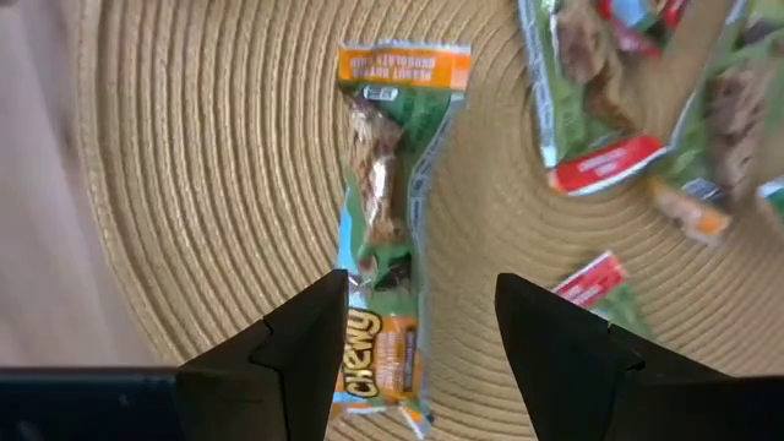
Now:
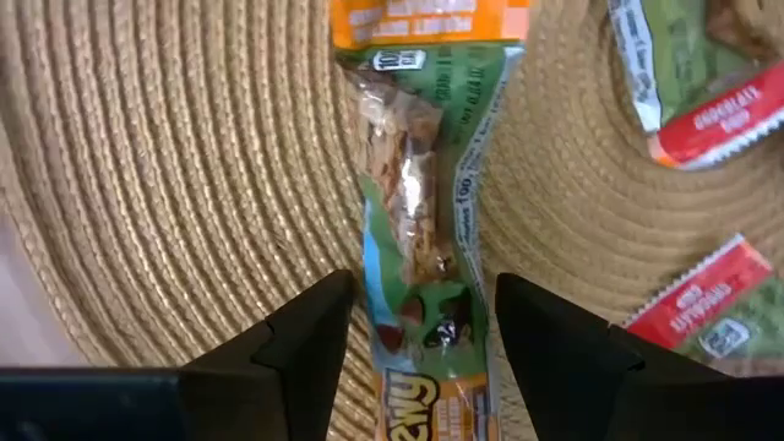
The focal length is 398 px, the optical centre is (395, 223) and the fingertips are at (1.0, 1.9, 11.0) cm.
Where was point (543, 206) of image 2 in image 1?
[474, 212]
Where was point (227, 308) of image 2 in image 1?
[232, 254]
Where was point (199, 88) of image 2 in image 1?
[239, 93]
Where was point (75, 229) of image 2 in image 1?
[130, 180]
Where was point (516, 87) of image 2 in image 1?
[464, 125]
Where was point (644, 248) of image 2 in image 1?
[543, 252]
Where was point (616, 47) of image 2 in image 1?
[535, 108]
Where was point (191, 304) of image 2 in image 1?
[206, 248]
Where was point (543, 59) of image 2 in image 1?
[484, 108]
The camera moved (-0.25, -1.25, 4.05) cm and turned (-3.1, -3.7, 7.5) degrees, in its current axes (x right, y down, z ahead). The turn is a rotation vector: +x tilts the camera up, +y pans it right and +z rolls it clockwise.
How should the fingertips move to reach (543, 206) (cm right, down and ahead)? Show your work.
In image 1: (474, 212)
Lens distortion: small
Corrected for the turn = (474, 212) rotated by (3.1, 3.7, -7.5) degrees = (498, 178)
Disparity in x = 498 − 543 = -45 px
Pixels from centre = 498 − 395 = 103 px
Depth = (focal length × move right − pixels from centre × move ahead) / disparity = (398 × (-0.25) − 103 × 4.05) / (-45) = (-99.5 − 417.15) / (-45) = -516.65 / (-45) = 11.5 cm
Right of the camera = (x − centre x) × depth / focal length = (543 − 395) × 11.5 / 398 = 4.3 cm
Down from the camera = (y − centre y) × depth / focal length = (206 − 223) × 11.5 / 398 = -0.5 cm
Offset = (right, down, depth) − fingertips = (4.3, -0.5, 11.5) − (1.0, 1.9, 11.0) = (3.3, -2.4, 0.5) cm
Between the fingers? no
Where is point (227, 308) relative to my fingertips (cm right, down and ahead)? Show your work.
In image 1: (232, 254)
Lens distortion: small
Corrected for the turn = (232, 254) rotated by (3.1, 3.7, -7.5) degrees = (266, 251)
Disparity in y = 251 − 308 = -57 px
Pixels from centre = 251 − 223 = 28 px
Depth = (focal length × move down − pixels from centre × move ahead) / disparity = (398 × (-1.25) − 28 × 4.05) / (-57) = (-497.5 − 113.4) / (-57) = -610.9 / (-57) = 10.7 cm
Right of the camera = (x − centre x) × depth / focal length = (227 − 395) × 10.7 / 398 = -4.5 cm
Down from the camera = (y − centre y) × depth / focal length = (308 − 223) × 10.7 / 398 = 2.3 cm
Offset = (right, down, depth) − fingertips = (-4.5, 2.3, 10.7) − (1.0, 1.9, 11.0) = (-5.5, 0.4, -0.3) cm
Between the fingers? no
